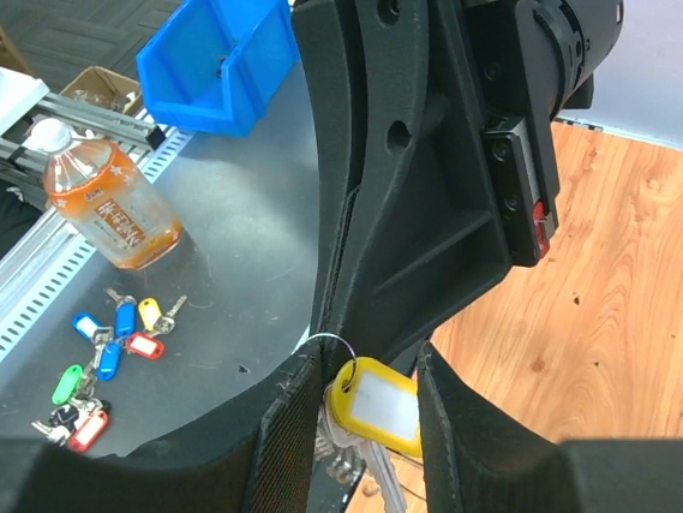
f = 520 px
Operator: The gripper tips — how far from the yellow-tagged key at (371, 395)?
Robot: about 1.2 cm
